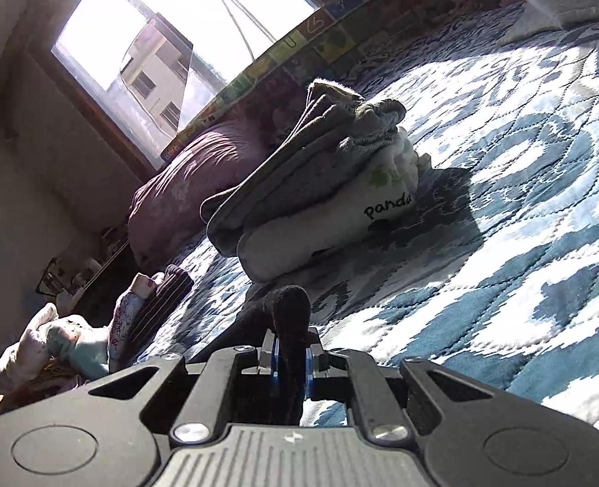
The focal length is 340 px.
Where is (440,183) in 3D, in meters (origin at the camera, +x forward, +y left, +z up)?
(0.285, -0.128, 0.055)

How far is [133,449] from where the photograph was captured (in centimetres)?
4.6

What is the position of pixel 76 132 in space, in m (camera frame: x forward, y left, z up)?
(1.805, 1.470, 0.754)

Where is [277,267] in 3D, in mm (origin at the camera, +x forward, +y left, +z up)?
(347, 22, -24)

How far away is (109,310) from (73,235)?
36.66 inches

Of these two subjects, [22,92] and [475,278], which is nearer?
[475,278]

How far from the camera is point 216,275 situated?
21.43 inches

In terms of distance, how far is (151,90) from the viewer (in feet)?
5.44

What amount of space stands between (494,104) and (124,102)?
2005 millimetres

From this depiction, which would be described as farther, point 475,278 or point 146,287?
point 146,287

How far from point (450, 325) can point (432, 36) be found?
1.35m

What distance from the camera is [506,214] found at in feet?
0.63

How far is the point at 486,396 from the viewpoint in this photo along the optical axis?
0.07 meters

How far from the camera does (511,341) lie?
0.13 m

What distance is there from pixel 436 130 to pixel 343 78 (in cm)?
129.2

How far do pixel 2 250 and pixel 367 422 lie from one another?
2.38 m

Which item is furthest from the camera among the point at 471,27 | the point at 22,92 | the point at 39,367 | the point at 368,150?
the point at 22,92

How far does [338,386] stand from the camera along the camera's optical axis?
0.305 feet

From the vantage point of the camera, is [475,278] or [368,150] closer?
[475,278]

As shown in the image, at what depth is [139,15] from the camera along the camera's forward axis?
145.7cm

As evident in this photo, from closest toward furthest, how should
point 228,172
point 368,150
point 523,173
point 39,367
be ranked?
point 523,173 → point 368,150 → point 39,367 → point 228,172

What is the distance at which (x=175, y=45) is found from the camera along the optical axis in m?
1.54

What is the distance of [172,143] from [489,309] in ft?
6.19
